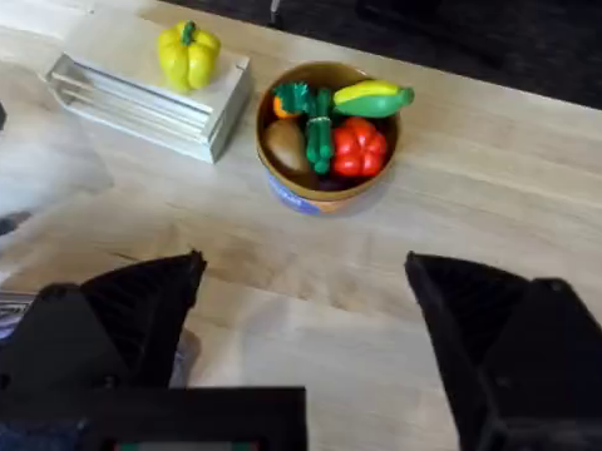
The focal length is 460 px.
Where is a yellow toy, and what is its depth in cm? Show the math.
Position in the image: (187, 44)
Opposite edges: (159, 57), (216, 57)
Size in pixels = 216 - 159 = 57 px
True size ≈ 5.2 cm
Distance from the camera = focal length × true size / size in pixels = 460 × 5.2 / 57 = 42.0 cm
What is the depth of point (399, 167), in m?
0.53
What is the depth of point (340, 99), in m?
0.44
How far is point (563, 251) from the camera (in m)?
0.51
